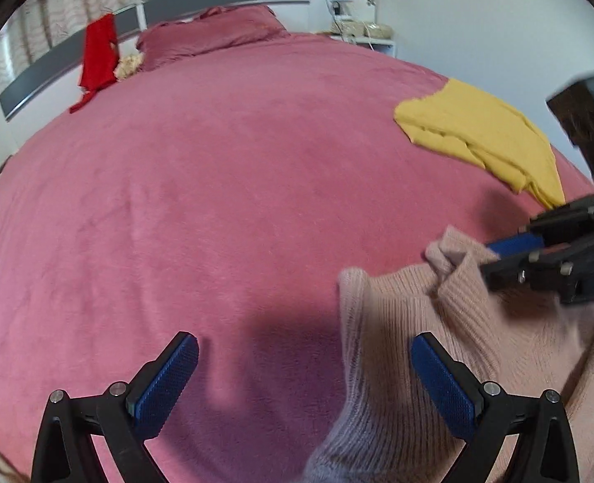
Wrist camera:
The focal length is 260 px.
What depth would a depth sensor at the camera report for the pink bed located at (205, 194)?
approx. 19.8 cm
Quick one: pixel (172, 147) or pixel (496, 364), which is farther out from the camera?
pixel (172, 147)
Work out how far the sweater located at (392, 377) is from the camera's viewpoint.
approx. 10.0 cm
